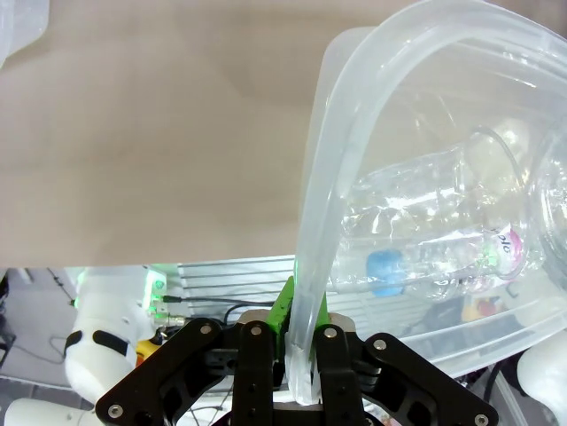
What is the direct line distance between the spot at (x=159, y=169) and the spot at (x=18, y=196) (centimetres)? A rough figure will do.
20 cm.
Depth estimate for the spot at (x=214, y=94), please. Measure in centimetres. A rough figure will do.
27 cm.
Estimate the distance from the camera to the spot at (x=134, y=191). Measure in centimetres. A rough figure will do.
32 cm.
At what distance from the camera does the spot at (x=18, y=196) appear (centimetres)? A rough figure will do.
29 cm.
How far apart, point to point, are the spot at (x=95, y=142) and the spot at (x=214, y=94) (centimetres)? A rough figure will do.
13 cm.
How far apart are the spot at (x=253, y=93) and the spot at (x=225, y=66) in real space, point to point (centimetres)? A rough figure will do.
4 cm.
Report the depth value at the spot at (x=225, y=66). Measure in centimetres. A rough figure will do.
26 cm.
